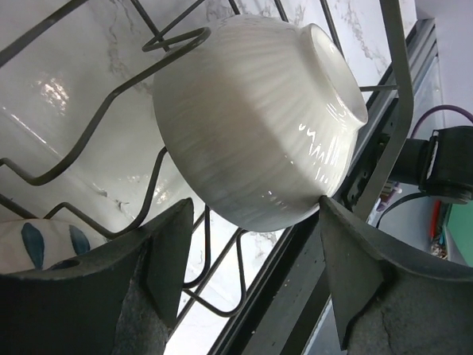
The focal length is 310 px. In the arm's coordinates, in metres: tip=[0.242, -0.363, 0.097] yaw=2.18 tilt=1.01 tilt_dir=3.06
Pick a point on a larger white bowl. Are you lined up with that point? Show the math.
Larger white bowl: pixel (262, 112)
Going straight down, the gripper lands at: (255, 204)
Gap right in the picture ≈ -0.014 m, after correcting for the viewing angle (in raw pixels, the point is right of the landing spot)
Gap up in the picture ≈ 0.043 m
Picture right, in the arm's axes = (cos(yaw), sin(yaw)) = (cos(2.18), sin(2.18)) = (-0.572, 0.820)
Picture up, in the arm's axes = (-sin(yaw), cos(yaw)) = (-0.820, -0.572)
Move = gap right * picture right + gap up * picture up = -0.014 * (-0.572, 0.820) + 0.043 * (-0.820, -0.572) = (-0.027, -0.036) m
New position = tip + move = (0.242, -0.363) + (-0.027, -0.036) = (0.215, -0.399) m
Distance to move = sqrt((-0.027)^2 + (-0.036)^2) = 0.045 m
Lined up (within 0.02 m)? 0.045 >= 0.02, so no
